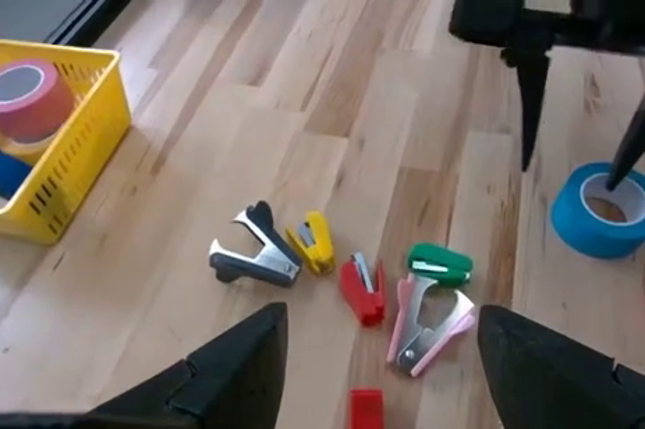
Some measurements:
Say someone nudges the yellow basket at <32, 217> straight away from the middle of the picture. Would it slide left or right?
A) left
B) right
A)
In the camera view, is neither 'the gripper is left of the blue roll at <606, 238>' nor 'the blue roll at <606, 238> is right of the gripper' false?
A) yes
B) no
A)
To avoid crossing, the arm entering from the image's left edge should take which object, the pink tape roll at <24, 99> or the blue roll at <606, 238>?
A) the blue roll
B) the pink tape roll
B)
Would the pink tape roll at <24, 99> be left of centre in a horizontally flipped copy of this image?
A) no
B) yes
A)
